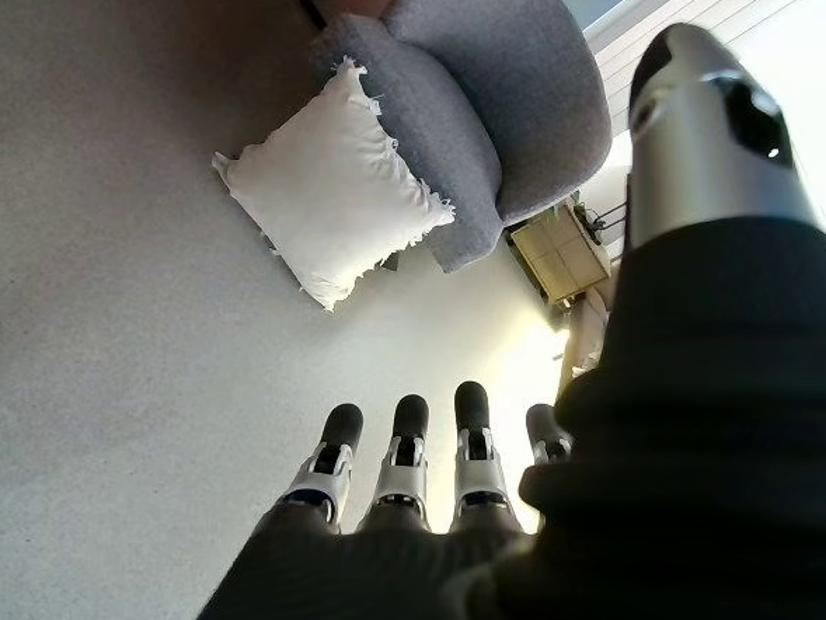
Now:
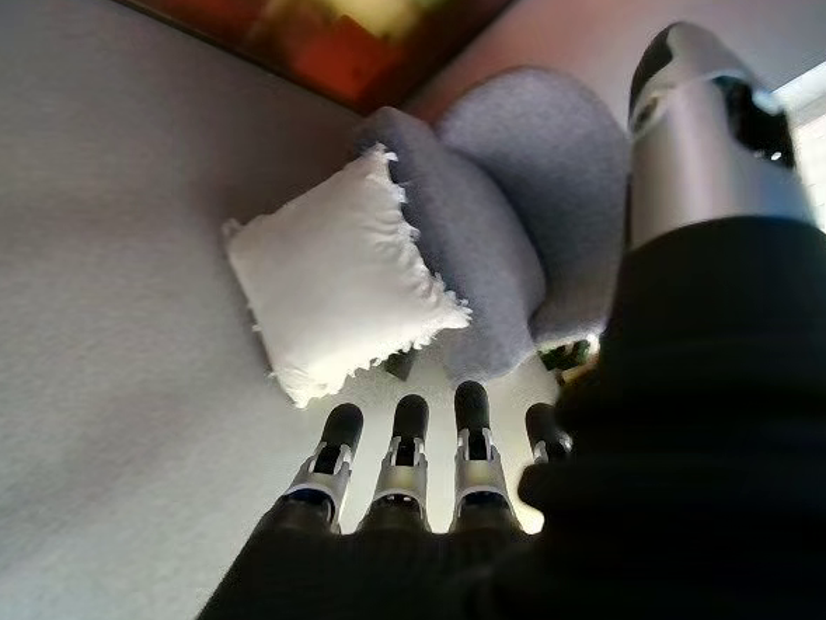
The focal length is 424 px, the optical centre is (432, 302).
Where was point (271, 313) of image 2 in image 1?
[290, 240]
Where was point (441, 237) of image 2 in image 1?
[420, 145]
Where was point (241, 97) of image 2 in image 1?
[168, 5]
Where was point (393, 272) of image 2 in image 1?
[390, 187]
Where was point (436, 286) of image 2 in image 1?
[425, 192]
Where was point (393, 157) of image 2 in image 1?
[363, 71]
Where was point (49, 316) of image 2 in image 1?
[127, 281]
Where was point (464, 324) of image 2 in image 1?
[451, 220]
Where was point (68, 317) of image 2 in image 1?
[140, 279]
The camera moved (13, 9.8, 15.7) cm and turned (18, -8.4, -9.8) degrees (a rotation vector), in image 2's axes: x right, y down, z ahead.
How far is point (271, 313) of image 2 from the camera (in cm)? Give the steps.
Same point in image 1: (290, 240)
Lens distortion: small
Corrected for the turn = (290, 240) rotated by (-18, 8.4, 9.8) degrees = (358, 356)
Disparity in x = 358 − 271 = 87 px
Pixels from centre = 358 − 432 = -74 px
Depth = (focal length × move right − pixels from centre × move ahead) / disparity = (424 × 13 − (-74) × 15.7) / 87 = (5512 − (-1161.8)) / 87 = 6673.8 / 87 = 76.7 cm
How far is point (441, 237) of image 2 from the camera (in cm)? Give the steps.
Same point in image 1: (420, 145)
Lens distortion: small
Corrected for the turn = (420, 145) rotated by (-18, 8.4, 9.8) degrees = (496, 289)
Disparity in x = 496 − 441 = 55 px
Pixels from centre = 496 − 432 = 64 px
Depth = (focal length × move right − pixels from centre × move ahead) / disparity = (424 × 13 − 64 × 15.7) / 55 = (5512 − 1004.8) / 55 = 4507.2 / 55 = 81.9 cm
